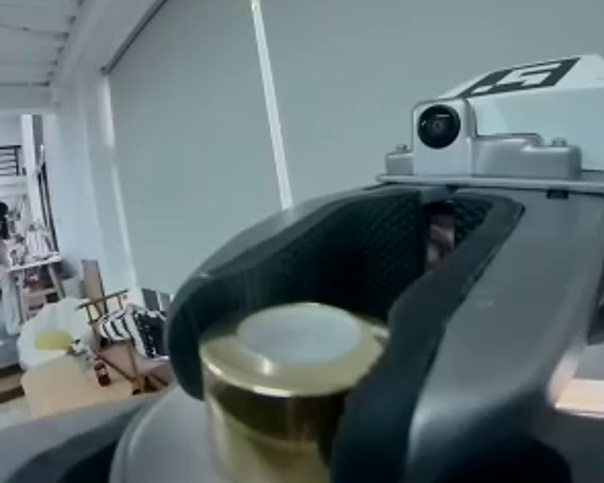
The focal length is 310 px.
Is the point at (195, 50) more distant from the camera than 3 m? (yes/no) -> no
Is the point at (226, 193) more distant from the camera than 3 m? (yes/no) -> no
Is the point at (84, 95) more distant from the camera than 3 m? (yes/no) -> no
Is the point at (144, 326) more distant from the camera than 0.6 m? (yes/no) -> yes
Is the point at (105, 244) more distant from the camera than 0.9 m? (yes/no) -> yes
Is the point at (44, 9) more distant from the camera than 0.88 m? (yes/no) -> yes
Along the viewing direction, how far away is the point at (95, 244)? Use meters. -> 2.34 m
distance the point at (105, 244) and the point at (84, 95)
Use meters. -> 1.24 m
